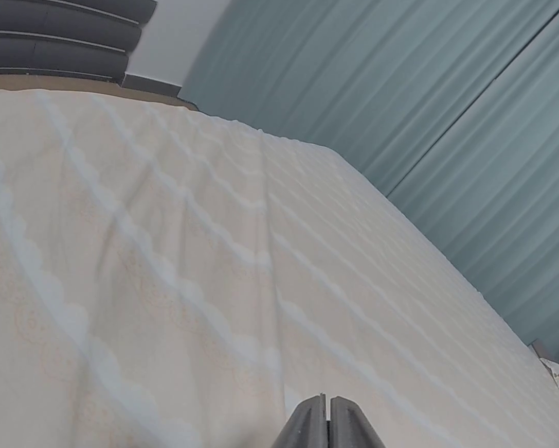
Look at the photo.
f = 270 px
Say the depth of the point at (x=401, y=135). About 1283 mm.
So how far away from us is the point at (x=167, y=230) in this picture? About 222 mm.
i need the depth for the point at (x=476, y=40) About 1030 mm.
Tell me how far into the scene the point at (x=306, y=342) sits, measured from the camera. About 206 mm.
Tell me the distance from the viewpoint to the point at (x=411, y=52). About 1208 mm.
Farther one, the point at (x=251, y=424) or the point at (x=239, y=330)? The point at (x=239, y=330).
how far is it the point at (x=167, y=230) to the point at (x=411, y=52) About 1559 mm.
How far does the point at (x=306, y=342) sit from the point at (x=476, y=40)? About 1676 mm.
